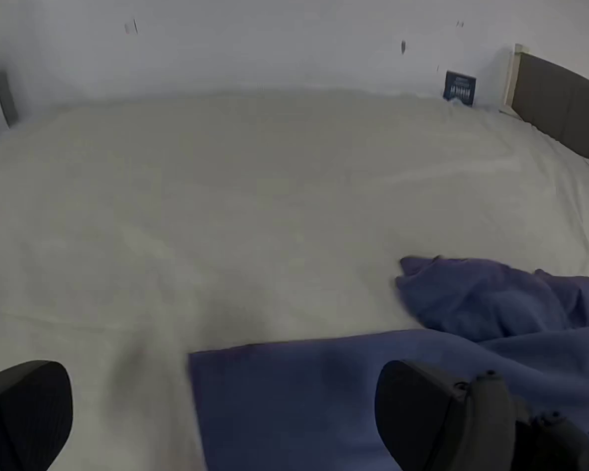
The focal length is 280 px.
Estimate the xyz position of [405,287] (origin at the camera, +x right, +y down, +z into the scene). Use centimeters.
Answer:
(9.5, 4.3, 22.9)

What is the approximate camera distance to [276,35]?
2.663ft

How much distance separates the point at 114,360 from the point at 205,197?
8.57 inches

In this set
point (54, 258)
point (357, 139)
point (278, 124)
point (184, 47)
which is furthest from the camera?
point (184, 47)

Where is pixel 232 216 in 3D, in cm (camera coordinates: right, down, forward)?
(-6.6, -2.0, 29.7)

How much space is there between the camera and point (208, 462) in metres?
0.118

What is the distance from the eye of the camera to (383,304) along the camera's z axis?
21.8 centimetres

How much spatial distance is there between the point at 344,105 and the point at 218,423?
785 mm

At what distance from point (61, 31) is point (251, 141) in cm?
96.0

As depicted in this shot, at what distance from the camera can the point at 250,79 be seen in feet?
2.922

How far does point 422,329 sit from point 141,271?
24.1 cm

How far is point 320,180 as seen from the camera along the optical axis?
369 mm

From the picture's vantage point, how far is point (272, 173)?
380 millimetres

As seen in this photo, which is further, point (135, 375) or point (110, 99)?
point (110, 99)

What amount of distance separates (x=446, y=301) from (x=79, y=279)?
12.87 inches

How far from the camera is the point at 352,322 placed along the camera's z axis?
20.3 centimetres

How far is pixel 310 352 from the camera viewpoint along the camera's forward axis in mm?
181

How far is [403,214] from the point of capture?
31.8 centimetres

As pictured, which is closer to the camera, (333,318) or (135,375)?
(135,375)

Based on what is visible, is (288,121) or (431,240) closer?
(431,240)

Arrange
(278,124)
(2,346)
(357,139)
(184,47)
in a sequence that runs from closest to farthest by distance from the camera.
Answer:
(2,346) → (357,139) → (278,124) → (184,47)

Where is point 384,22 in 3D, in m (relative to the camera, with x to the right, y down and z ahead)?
(0.377, -0.755, 0.824)

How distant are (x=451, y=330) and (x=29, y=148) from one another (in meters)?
0.967
